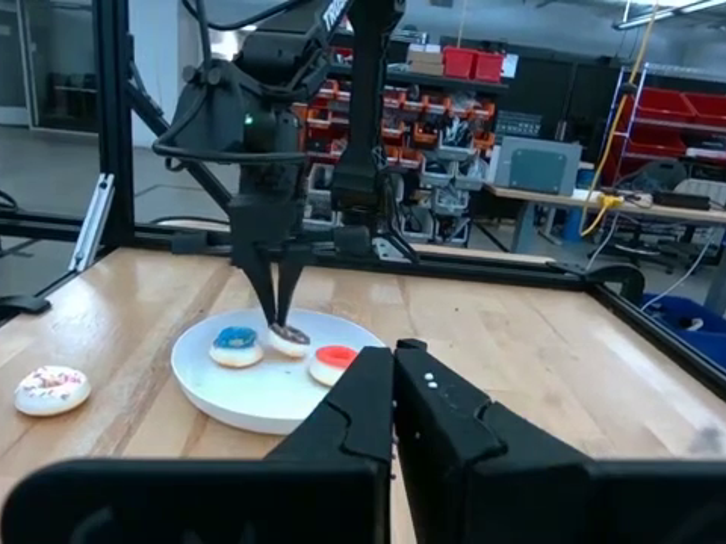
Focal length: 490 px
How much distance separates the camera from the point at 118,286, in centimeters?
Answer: Looks like 57.4 centimeters.
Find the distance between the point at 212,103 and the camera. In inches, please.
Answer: About 14.5 inches from the camera.
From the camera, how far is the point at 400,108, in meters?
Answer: Maybe 2.037 meters.
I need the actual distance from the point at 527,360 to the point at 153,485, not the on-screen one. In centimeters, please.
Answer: Straight line: 53.3 centimeters.
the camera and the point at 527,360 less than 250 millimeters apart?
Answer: No.
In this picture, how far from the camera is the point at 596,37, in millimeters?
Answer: Roughly 3598 millimeters.
